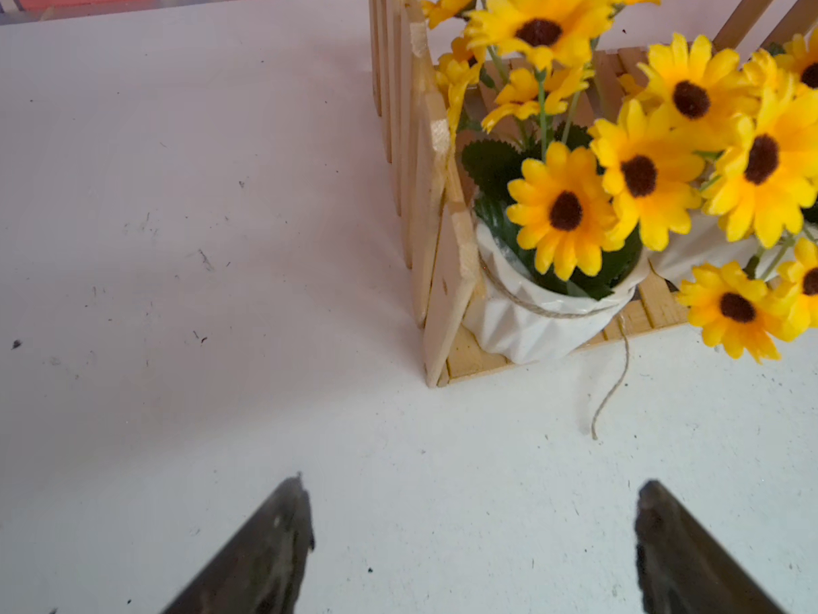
I need to center on the glazed sunflower pot at pixel <525, 333>. Shift left or right? Reply in plain English.
For alignment with the glazed sunflower pot at pixel <525, 333>, the direction of travel is right.
After a 6.4 cm push forward along its pointing axis, is the end effector still shy of the glazed sunflower pot at pixel <525, 333>? Reply YES or NO.
YES
